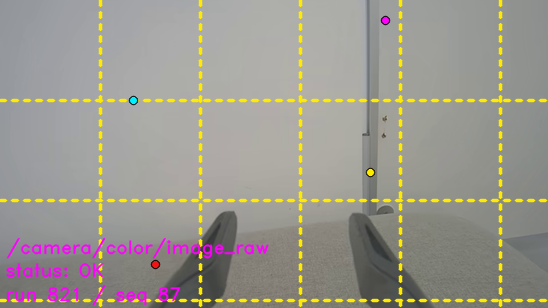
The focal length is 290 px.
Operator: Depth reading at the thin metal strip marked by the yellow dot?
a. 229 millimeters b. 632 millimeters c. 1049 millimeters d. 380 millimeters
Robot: b. 632 millimeters
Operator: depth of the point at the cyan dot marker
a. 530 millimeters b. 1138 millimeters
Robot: a. 530 millimeters
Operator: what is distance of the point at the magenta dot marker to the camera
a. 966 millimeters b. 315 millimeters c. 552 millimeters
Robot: c. 552 millimeters
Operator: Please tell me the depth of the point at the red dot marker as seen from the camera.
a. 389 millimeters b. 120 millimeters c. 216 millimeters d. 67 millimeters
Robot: a. 389 millimeters
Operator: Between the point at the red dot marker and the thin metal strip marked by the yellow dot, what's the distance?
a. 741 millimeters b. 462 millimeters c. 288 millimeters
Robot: b. 462 millimeters
